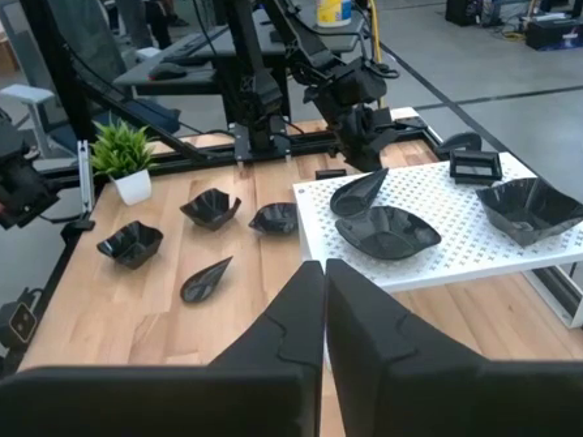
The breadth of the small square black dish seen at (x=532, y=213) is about 9.3 centimeters.
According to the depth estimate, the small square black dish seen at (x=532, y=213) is 47.7 centimeters from the camera.
